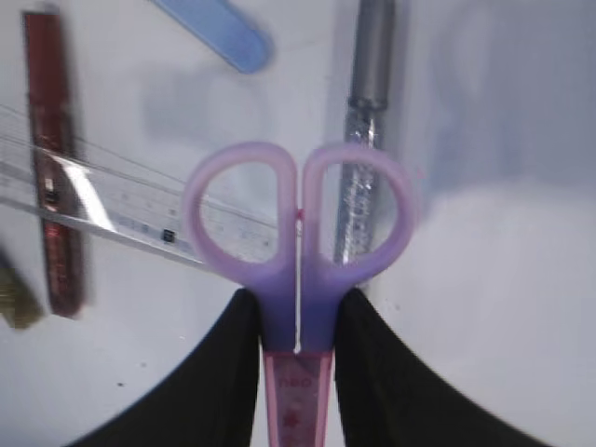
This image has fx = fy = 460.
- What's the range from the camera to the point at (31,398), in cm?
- About 25.8cm
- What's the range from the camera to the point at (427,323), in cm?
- About 18.3cm
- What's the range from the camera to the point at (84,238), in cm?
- About 21.4cm
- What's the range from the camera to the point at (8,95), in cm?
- About 20.0cm
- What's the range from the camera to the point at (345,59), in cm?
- About 16.0cm
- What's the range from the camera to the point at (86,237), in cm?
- About 21.3cm
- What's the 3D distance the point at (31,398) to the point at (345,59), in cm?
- About 25.0cm
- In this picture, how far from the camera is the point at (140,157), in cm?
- About 19.4cm
